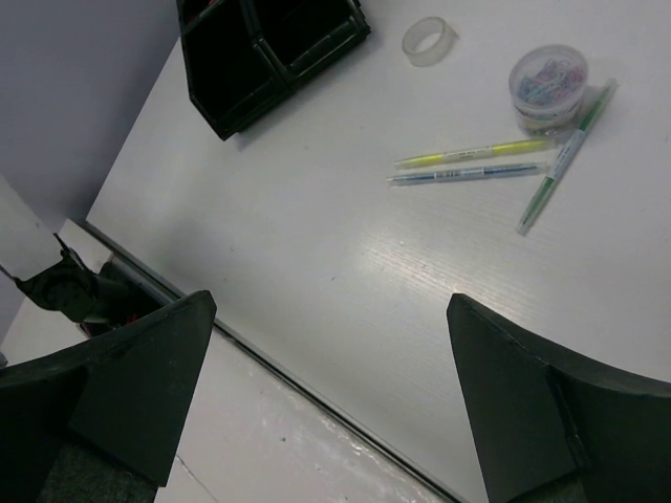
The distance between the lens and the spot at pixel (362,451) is 0.367 metres.
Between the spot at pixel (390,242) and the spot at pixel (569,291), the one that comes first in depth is the spot at pixel (569,291).
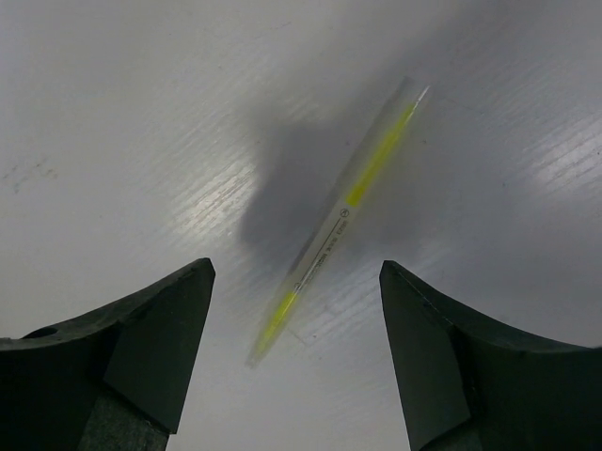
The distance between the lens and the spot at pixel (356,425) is 0.197 metres.
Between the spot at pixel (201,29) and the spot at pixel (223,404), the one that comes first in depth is the spot at pixel (201,29).
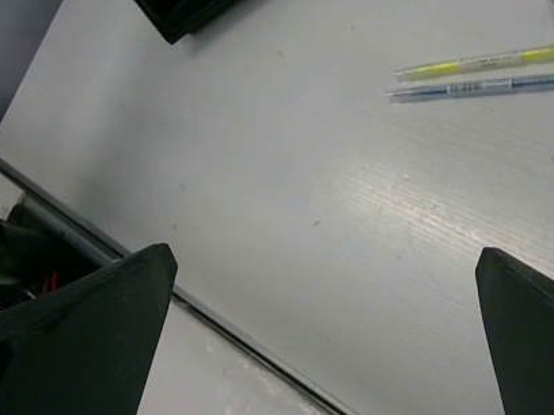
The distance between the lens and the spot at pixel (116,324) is 0.121 metres.
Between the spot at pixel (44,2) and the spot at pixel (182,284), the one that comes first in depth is the spot at pixel (182,284).
